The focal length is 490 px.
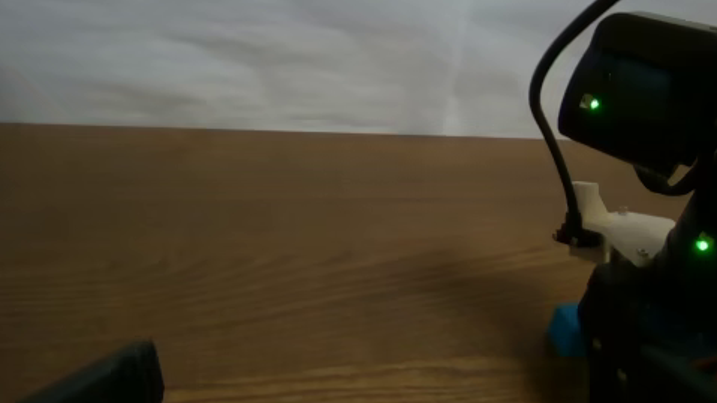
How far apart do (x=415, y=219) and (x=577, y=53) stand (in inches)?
14.31

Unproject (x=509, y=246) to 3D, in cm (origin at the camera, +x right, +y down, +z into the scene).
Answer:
(14.6, 4.3, 45.9)

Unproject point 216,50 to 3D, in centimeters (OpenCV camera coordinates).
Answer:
(-16.5, -17.7, 57.6)

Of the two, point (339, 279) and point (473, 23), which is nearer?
point (339, 279)

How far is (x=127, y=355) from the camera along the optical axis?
3.62 inches

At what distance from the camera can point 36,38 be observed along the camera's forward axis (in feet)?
1.783

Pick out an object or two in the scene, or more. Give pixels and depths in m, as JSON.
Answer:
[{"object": "pale wall", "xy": [219, 15], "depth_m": 0.557}]

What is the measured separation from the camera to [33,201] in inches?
17.67

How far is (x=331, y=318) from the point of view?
35.8 centimetres

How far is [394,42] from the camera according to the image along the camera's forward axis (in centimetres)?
60.0

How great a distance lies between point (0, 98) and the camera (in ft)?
1.867

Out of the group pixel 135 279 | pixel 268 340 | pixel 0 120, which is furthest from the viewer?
pixel 0 120

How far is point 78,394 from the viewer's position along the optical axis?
0.079 metres

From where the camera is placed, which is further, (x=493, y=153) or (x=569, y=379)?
(x=493, y=153)

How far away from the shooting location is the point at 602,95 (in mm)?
226

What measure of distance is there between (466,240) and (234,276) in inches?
8.42

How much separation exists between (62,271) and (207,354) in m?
0.143

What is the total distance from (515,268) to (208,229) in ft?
0.903
